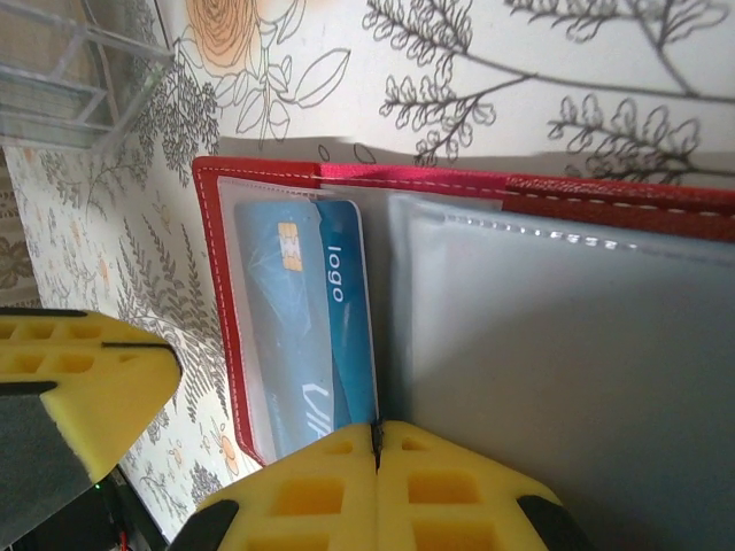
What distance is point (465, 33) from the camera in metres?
0.071

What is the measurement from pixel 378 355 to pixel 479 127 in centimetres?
5.1

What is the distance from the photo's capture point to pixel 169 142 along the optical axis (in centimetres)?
16.3

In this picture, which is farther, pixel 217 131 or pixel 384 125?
pixel 217 131

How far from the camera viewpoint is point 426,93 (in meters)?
0.079

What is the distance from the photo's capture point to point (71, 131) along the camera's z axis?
0.178 metres

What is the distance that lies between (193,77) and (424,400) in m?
0.120

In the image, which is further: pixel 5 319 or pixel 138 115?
pixel 138 115

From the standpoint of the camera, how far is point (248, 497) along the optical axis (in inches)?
2.49

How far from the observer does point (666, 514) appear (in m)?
0.061

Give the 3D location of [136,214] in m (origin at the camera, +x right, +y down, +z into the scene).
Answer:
(-0.109, -0.028, 0.207)

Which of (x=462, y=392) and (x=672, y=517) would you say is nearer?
(x=672, y=517)

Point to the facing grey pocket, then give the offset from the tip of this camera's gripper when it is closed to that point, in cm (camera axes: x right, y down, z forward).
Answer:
(552, 379), offset (2.6, -2.0, -2.5)

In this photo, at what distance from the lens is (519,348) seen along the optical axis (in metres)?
0.070

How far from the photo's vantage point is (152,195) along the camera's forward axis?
0.187 m

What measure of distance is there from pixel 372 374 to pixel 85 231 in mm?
273

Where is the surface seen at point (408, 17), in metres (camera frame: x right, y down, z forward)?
(0.007, -0.045, 0.078)
